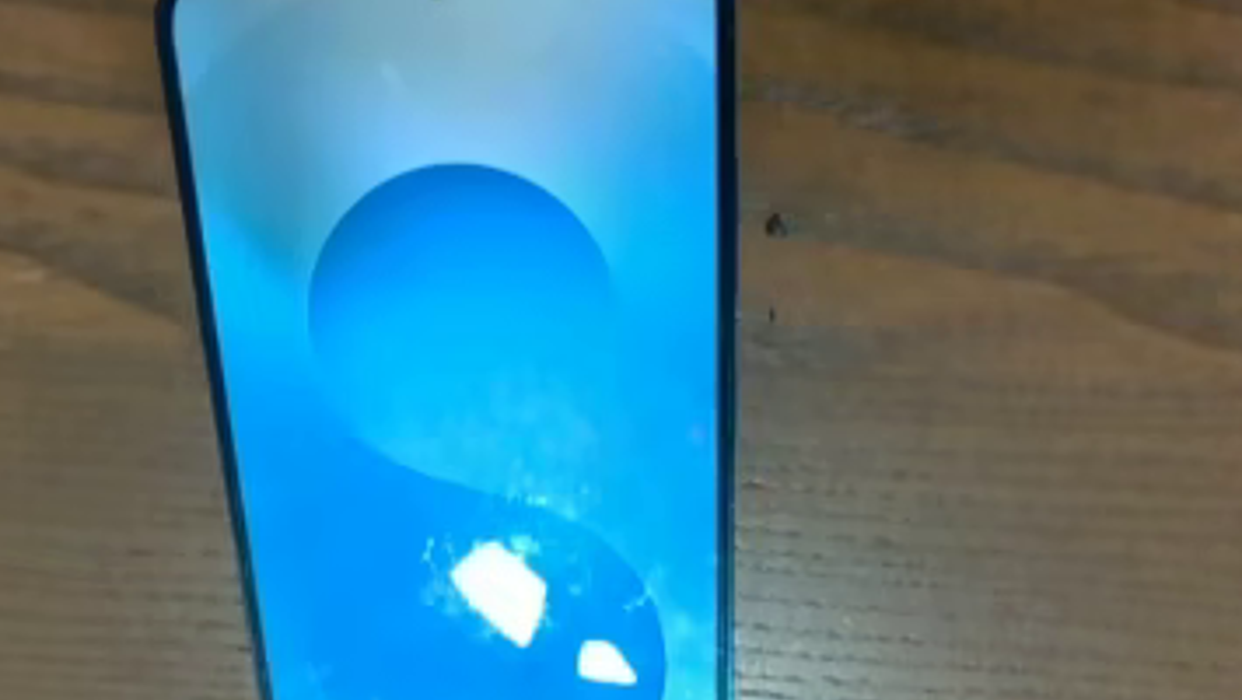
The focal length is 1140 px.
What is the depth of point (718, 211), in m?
0.15
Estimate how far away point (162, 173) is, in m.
0.16
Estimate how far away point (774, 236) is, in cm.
16.2
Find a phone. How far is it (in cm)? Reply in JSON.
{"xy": [449, 103], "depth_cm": 14.9}
